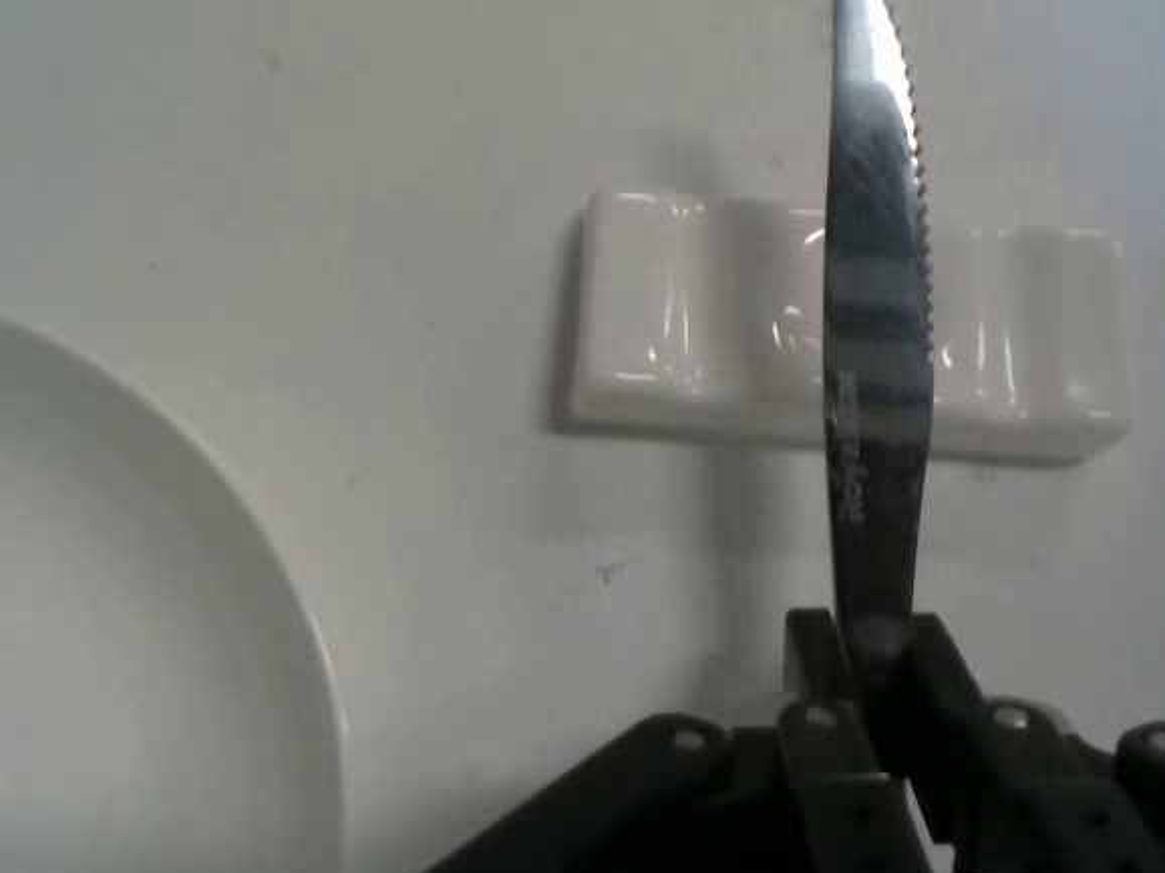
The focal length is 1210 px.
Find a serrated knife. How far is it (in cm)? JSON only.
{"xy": [878, 385], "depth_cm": 16.6}
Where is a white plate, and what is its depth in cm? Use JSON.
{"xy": [151, 686], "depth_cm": 21.0}
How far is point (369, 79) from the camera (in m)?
0.238
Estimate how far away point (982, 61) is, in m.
0.254
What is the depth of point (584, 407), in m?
0.224
